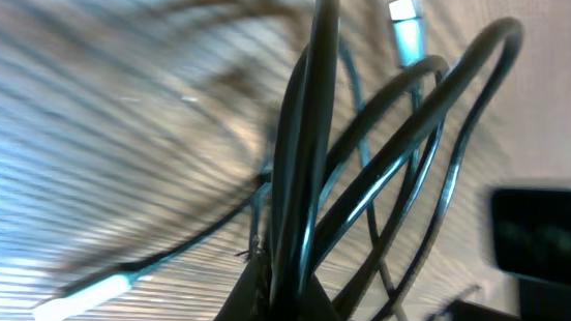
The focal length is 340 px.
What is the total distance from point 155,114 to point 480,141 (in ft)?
0.867

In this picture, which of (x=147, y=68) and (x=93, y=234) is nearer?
(x=147, y=68)

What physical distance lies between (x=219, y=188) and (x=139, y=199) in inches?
1.33

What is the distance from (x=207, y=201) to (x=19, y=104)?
77 millimetres

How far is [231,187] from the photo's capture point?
0.153 meters

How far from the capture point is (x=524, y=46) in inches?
9.19

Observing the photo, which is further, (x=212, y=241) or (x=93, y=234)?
(x=212, y=241)

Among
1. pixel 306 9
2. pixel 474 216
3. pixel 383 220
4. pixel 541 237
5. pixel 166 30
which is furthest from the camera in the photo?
pixel 474 216

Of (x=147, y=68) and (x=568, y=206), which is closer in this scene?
(x=147, y=68)

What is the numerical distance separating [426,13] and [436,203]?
18.5cm

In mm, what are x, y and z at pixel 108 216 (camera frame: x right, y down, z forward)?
(-67, 21, 126)

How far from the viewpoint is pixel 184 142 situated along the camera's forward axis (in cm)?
12.7

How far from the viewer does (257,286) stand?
2.88 inches

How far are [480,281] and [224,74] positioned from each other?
25.84 inches

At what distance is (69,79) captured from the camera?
9.5 cm

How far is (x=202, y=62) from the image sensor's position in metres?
0.114

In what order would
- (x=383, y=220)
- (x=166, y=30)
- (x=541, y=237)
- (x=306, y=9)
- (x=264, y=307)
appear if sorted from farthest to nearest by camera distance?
(x=383, y=220), (x=541, y=237), (x=306, y=9), (x=166, y=30), (x=264, y=307)

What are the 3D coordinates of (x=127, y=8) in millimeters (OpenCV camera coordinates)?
(-45, -43, 94)

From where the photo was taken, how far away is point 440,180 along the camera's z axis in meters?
0.277

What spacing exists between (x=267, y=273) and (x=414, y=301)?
1.356ft

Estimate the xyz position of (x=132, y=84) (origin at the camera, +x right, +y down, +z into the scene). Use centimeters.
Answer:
(-4.8, -2.4, 10.5)

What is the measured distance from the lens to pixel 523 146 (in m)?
0.348

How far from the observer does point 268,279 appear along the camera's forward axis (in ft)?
0.254
